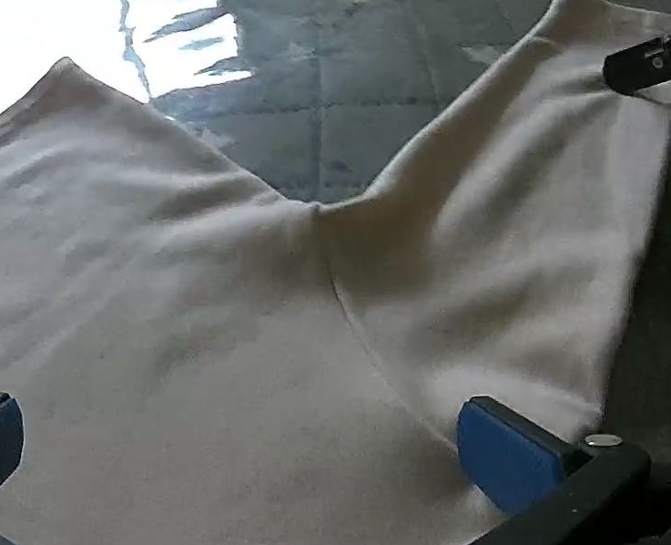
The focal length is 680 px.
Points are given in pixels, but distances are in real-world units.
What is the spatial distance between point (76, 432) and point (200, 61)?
0.233 m

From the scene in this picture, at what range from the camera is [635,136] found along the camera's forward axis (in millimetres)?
257

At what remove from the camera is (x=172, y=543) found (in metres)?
0.155

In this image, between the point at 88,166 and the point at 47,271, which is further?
the point at 88,166

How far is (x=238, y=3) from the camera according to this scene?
0.407m

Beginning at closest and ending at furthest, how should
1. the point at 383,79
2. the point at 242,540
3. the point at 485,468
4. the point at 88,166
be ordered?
the point at 485,468 → the point at 242,540 → the point at 88,166 → the point at 383,79

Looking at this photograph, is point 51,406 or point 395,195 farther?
point 395,195

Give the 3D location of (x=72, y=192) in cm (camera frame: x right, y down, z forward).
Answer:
(-10.8, -3.3, 26.4)

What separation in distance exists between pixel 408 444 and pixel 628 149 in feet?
0.513

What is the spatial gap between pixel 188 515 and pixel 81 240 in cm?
12.6

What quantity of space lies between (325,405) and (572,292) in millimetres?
85

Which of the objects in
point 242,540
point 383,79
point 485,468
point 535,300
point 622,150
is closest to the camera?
point 485,468

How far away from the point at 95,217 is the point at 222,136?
7.3 cm

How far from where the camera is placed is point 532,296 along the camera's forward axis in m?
0.206

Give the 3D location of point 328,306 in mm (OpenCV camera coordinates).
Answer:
(-2, 10, 205)

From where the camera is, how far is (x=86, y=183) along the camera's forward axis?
0.268 m

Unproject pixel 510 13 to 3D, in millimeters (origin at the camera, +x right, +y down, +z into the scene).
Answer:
(103, -145, 359)

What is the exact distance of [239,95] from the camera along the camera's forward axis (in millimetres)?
318

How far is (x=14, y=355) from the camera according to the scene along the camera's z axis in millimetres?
207

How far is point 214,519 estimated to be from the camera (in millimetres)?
161

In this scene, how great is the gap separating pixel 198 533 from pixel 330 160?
16.2 centimetres

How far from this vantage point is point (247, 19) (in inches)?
15.22

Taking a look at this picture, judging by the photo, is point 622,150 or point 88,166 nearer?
point 622,150
